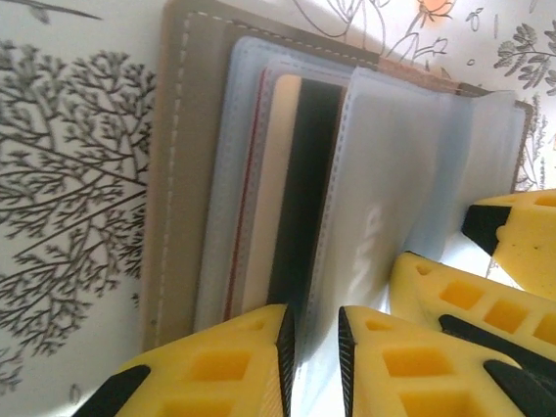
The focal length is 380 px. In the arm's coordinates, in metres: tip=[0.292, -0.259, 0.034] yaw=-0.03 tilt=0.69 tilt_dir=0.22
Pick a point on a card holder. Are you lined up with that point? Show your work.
Card holder: pixel (189, 172)
Where the gripper would land, going straight down: (304, 312)
Offset right in the picture ~ -0.023 m
Offset up in the picture ~ 0.039 m
Picture right, in the arm's axes = (cos(yaw), sin(yaw)) = (cos(-0.03), sin(-0.03)) = (1.000, -0.030)
Picture up, in the arm's axes = (-sin(yaw), cos(yaw)) = (0.030, 1.000)
Move = offset right * picture right + offset up * picture up = -0.023 * (1.000, -0.030) + 0.039 * (0.030, 1.000) = (-0.022, 0.040) m
Target = tip + move = (0.292, -0.259) + (-0.022, 0.040) = (0.270, -0.219) m
Distance to move = sqrt((-0.022)**2 + 0.040**2) = 0.046 m
Lined up (within 0.02 m)? 0.046 >= 0.02, so no
